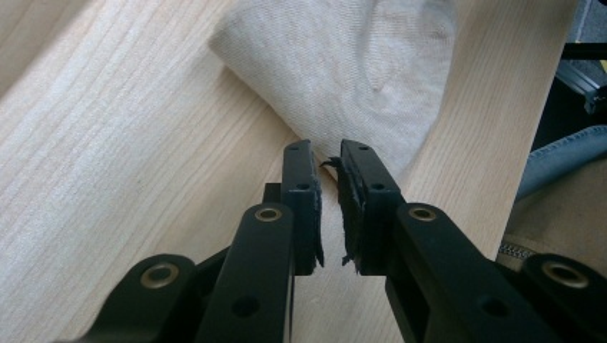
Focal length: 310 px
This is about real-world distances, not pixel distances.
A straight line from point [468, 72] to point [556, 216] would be 13.1cm long.
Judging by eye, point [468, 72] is 16.4cm from the camera.
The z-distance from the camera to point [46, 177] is 10.7cm.
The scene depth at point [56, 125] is 11.1cm.
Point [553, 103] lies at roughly 27.8cm from the camera.
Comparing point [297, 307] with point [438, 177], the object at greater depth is point [438, 177].
